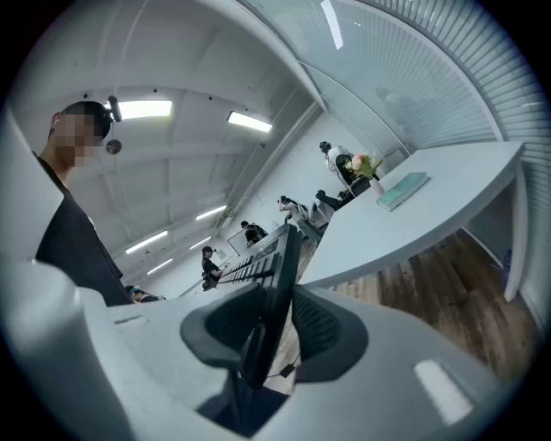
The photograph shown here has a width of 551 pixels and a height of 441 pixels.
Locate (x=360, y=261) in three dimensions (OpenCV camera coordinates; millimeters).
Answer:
(288, 136, 394)

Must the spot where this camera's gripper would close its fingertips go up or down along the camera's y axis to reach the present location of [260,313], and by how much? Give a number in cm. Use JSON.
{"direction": "down", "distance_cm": 2.5}

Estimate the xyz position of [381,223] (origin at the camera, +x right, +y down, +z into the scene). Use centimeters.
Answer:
(44.8, 0.6, 46.7)

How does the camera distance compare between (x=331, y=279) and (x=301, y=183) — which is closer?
(x=331, y=279)

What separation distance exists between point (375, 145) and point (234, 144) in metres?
3.55

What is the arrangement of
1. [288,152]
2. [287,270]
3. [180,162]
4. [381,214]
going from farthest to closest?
[288,152] → [180,162] → [381,214] → [287,270]

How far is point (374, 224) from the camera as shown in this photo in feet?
1.67

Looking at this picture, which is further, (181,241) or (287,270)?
(181,241)

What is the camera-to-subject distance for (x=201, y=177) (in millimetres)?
3680

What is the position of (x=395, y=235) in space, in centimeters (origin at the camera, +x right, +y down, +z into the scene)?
(39.3, 4.5, 34.2)

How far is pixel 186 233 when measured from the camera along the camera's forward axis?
17.329ft

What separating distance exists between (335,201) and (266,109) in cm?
309.1

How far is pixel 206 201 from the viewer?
15.910 ft

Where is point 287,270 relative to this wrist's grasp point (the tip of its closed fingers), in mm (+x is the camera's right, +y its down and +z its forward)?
(17, -11, 0)

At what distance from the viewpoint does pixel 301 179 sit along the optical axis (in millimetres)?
4033

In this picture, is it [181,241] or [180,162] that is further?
[181,241]

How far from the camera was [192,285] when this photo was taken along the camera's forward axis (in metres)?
5.05

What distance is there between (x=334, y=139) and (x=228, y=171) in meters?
3.63

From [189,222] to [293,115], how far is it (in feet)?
17.61

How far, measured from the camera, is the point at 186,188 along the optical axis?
11.491ft

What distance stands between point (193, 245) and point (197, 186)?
323.9 centimetres

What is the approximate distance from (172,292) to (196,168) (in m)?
5.62

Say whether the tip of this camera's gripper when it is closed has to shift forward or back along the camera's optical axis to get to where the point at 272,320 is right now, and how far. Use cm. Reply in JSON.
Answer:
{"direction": "back", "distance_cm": 1.9}

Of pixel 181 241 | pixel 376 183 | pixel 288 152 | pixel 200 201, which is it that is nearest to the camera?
pixel 376 183

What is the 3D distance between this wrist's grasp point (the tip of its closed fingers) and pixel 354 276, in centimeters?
43.9

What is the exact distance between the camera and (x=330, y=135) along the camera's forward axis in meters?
3.08

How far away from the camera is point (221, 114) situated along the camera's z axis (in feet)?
7.70
